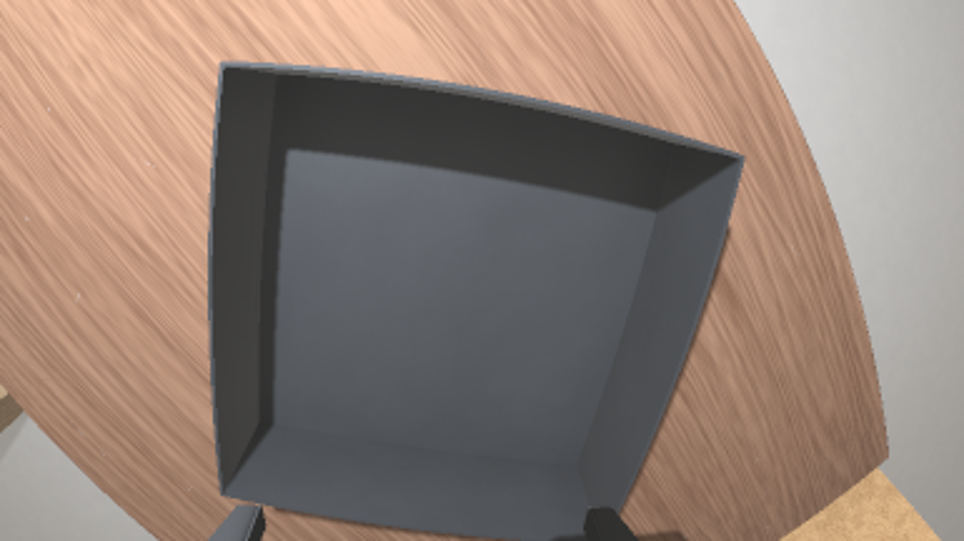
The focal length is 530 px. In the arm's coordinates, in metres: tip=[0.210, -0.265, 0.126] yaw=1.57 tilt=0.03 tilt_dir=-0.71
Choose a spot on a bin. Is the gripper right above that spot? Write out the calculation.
Bin: at (446, 296)
Spot straight below the gripper: (433, 290)
Gap right in the image ≈ 0.009 m
Gap up in the image ≈ -0.004 m
Image right, in the arm's axes = (cos(yaw), sin(yaw)) = (cos(1.57), sin(1.57)) = (0.001, 1.000)
Image up, in the arm's axes = (-sin(yaw), cos(yaw)) = (-1.000, 0.001)
Move = gap right * image right + gap up * image up = 0.009 * (0.001, 1.000) + (-0.004) * (-1.000, 0.001) = (0.004, 0.009) m
Goal = tip + move = (0.210, -0.265) + (0.004, 0.009) = (0.214, -0.256) m
Length of the move = sqrt(0.004^2 + 0.009^2) = 0.010 m
Lined up (within 0.02 m)? 0.010 < 0.02, so yes
